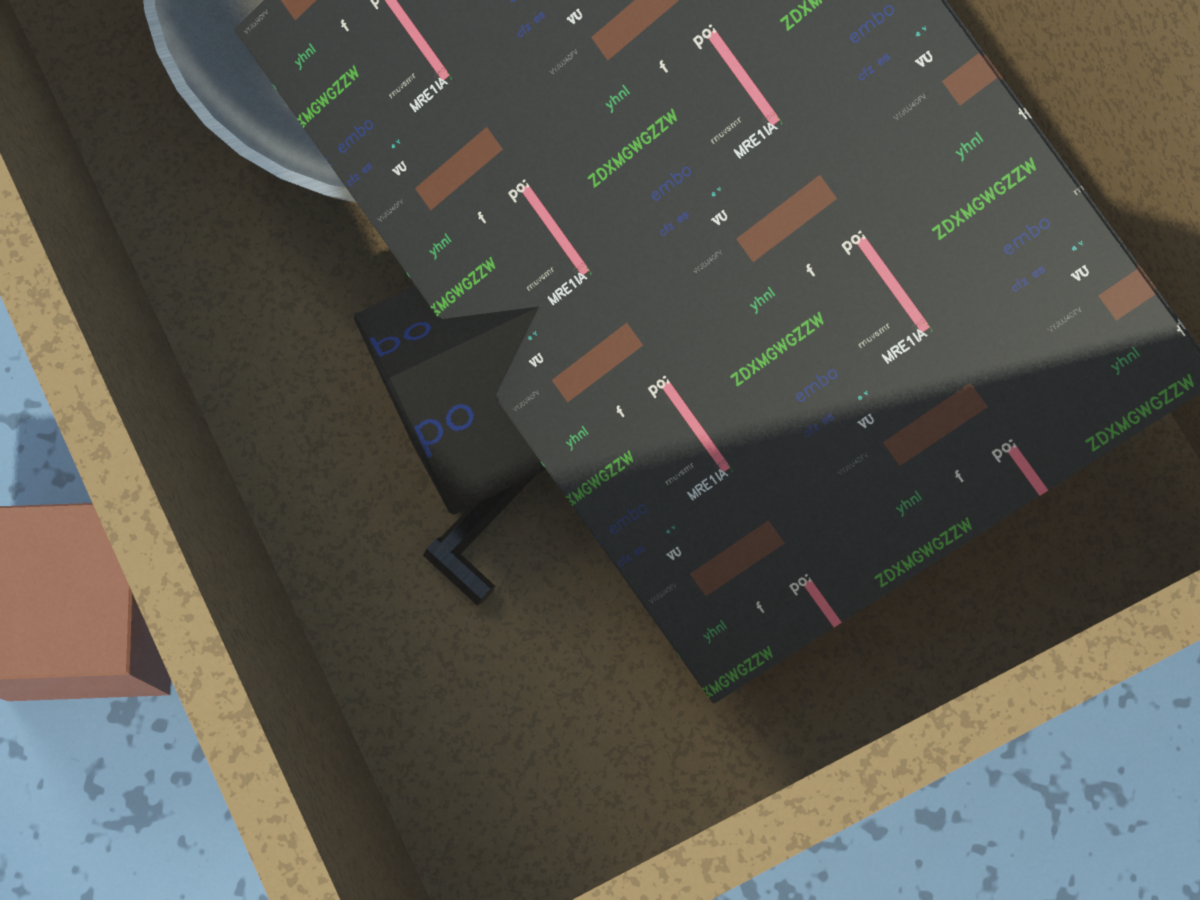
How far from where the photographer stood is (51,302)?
30.6cm

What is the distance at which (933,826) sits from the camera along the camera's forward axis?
1.473ft

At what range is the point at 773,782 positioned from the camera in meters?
0.45

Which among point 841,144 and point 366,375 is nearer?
point 841,144

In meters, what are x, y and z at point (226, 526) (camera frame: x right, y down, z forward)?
(-0.085, 0.017, 0.389)

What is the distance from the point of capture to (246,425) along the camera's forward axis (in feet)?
1.55

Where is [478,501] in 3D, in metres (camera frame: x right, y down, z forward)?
(-0.031, 0.013, 0.444)

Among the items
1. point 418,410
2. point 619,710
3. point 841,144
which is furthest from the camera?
point 619,710

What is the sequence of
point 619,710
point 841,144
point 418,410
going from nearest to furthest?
point 841,144 → point 418,410 → point 619,710

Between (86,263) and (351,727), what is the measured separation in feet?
0.49

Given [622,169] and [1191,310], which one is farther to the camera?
[1191,310]

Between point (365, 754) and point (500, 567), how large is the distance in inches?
2.40

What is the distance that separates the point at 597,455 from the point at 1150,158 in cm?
15.5

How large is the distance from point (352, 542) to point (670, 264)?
4.83 inches

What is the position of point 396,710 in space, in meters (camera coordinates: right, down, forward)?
(-0.054, 0.069, 0.453)

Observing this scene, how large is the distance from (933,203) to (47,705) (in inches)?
10.39

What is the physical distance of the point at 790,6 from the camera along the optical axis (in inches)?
15.26

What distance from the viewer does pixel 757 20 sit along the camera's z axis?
391 millimetres

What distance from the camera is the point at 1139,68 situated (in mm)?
407

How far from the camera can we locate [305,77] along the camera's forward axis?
0.43m

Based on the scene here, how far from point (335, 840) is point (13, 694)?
0.553 feet

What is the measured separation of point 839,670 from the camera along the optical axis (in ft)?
1.50

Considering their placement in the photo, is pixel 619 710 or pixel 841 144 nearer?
pixel 841 144
